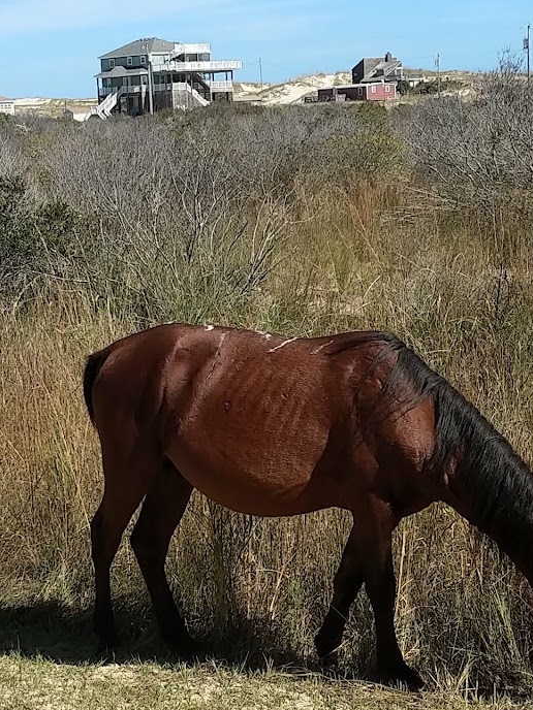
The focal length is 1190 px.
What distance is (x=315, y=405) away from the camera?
507 cm

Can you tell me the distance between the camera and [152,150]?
18.0 meters

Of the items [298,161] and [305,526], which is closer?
[305,526]

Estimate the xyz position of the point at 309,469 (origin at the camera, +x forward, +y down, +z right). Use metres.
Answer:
(5.04, 0.48, 0.18)

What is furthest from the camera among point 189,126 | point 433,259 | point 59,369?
point 189,126

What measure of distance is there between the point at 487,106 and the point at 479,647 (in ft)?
49.3

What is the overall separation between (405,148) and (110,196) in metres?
8.38

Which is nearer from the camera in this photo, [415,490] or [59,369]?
[415,490]

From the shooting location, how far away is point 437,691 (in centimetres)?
505

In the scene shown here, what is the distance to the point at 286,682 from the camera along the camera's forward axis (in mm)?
5236

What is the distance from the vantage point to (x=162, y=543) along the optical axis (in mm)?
5657

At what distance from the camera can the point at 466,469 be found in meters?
4.81

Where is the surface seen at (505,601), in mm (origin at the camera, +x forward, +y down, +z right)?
(5370, 1111, 1078)

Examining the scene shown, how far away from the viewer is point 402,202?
15673 millimetres

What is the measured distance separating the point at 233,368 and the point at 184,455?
44cm

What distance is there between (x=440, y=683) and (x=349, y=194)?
42.2 feet

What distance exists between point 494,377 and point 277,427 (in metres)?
2.70

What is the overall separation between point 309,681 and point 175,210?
23.8 feet

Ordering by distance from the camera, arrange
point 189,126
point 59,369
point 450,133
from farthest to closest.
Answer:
point 189,126 > point 450,133 > point 59,369

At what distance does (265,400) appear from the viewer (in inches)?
203

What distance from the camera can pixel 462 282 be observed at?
9786 millimetres

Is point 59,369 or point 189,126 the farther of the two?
point 189,126

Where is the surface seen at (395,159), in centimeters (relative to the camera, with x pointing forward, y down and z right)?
(1969, -314, 207)
